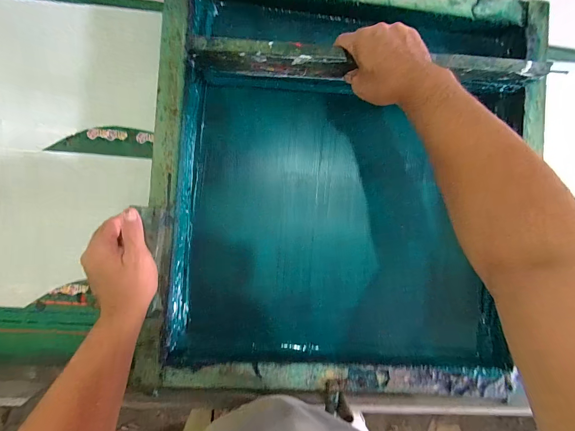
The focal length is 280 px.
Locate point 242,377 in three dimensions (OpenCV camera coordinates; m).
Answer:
(-0.069, 0.245, 0.425)

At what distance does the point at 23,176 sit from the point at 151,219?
0.807 ft

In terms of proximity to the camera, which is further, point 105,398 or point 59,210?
point 59,210

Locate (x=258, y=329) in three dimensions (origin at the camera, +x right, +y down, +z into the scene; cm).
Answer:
(-4.6, 18.0, 44.7)

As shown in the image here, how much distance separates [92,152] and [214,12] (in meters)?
0.30

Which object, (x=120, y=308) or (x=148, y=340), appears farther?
(x=148, y=340)

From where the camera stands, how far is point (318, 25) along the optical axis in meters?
0.47

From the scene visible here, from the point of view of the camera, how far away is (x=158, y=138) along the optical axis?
0.42m

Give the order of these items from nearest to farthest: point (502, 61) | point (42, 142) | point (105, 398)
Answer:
1. point (105, 398)
2. point (502, 61)
3. point (42, 142)

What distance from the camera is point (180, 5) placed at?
1.425 ft

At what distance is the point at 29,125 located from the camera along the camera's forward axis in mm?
453

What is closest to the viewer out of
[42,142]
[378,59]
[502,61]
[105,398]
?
[105,398]

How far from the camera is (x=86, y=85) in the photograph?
1.534 feet

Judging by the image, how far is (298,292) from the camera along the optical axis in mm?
472

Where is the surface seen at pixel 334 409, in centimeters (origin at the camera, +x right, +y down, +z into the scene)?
(7.2, 29.8, 43.3)

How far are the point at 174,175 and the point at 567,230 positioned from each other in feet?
1.47

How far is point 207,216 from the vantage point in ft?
1.54

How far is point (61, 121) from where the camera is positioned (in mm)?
460

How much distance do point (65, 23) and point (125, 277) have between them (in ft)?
1.47

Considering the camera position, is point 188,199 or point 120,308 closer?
point 120,308

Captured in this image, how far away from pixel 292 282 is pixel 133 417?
1.37 metres

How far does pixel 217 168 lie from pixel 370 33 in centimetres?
29.5

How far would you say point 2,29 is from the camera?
45.7cm
